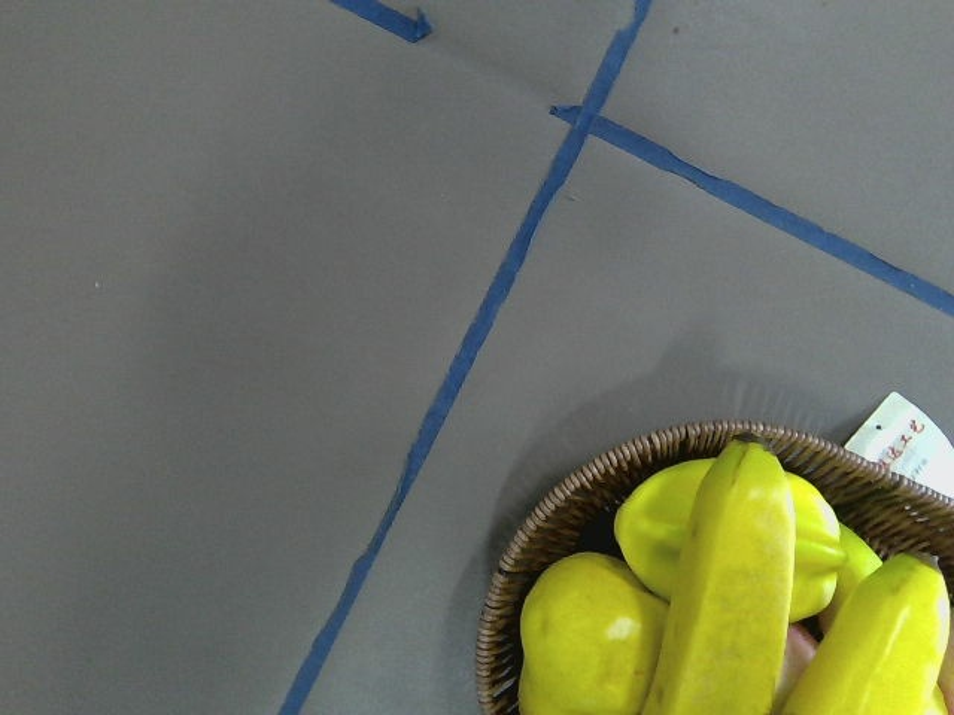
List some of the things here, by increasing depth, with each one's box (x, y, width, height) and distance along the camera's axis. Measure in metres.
1. yellow banana: [642, 439, 153, 276]; 0.253 m
2. yellow banana: [781, 554, 169, 161]; 0.266 m
3. yellow banana: [614, 457, 231, 166]; 0.302 m
4. yellow banana: [818, 524, 64, 109]; 0.304 m
5. brown wicker basket: [477, 420, 477, 295]; 0.337 m
6. blue tape strip: [279, 0, 372, 715]; 0.339 m
7. blue tape strip: [552, 107, 402, 209]; 0.342 m
8. white paper tag: [845, 392, 109, 106]; 0.354 m

